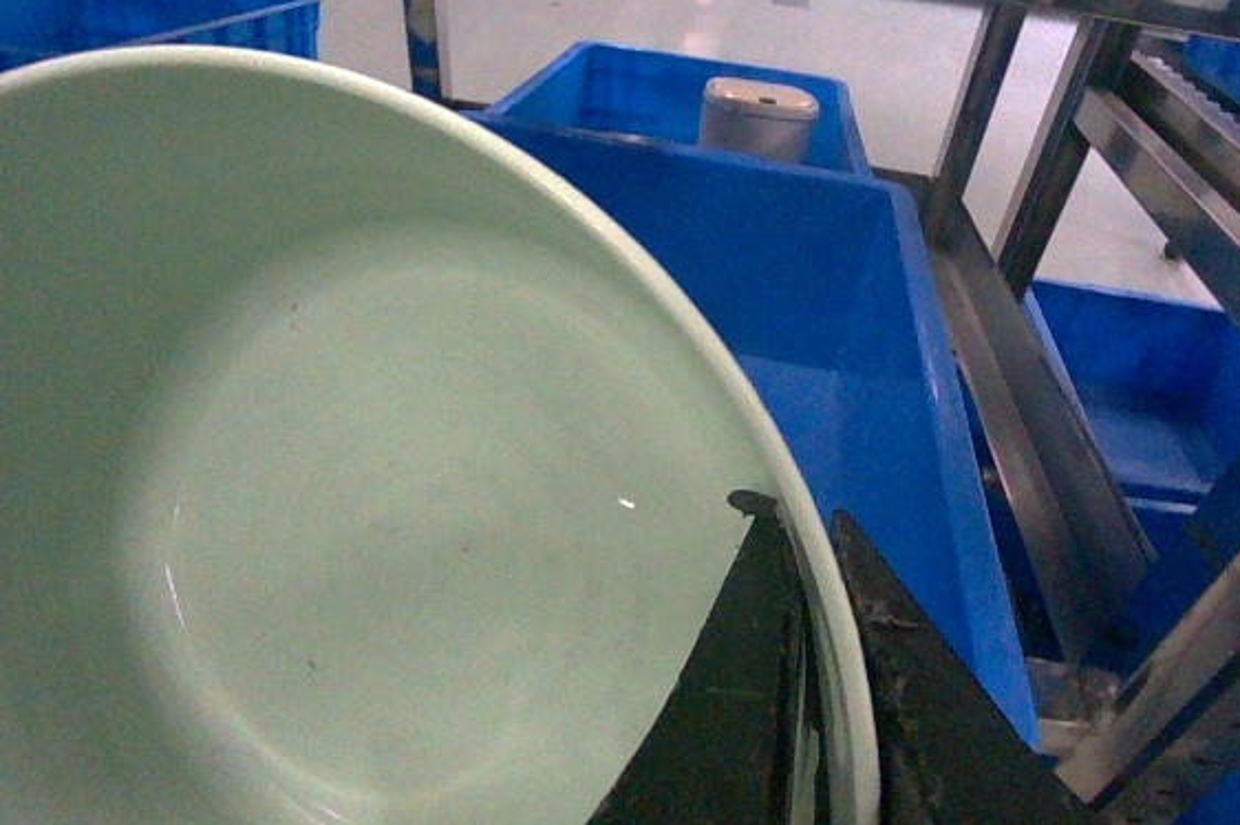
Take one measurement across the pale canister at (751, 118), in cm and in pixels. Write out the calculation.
Physical size: about 12.5 cm
Edge pixels: (703, 110), (812, 128)
Size in the image = sqrt((812 - 703)^2 + (128 - 110)^2) = 110 px
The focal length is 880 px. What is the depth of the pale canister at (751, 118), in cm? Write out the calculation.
Distance = focal length * physical size / size in the image = 880 * 12.5 / 110 = 100.0 cm
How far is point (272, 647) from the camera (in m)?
0.12
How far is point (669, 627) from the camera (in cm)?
10.6
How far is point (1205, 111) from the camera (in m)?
0.83
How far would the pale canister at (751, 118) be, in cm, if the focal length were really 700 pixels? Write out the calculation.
Distance = focal length * physical size / size in the image = 700 * 12.5 / 110 = 79.5 cm
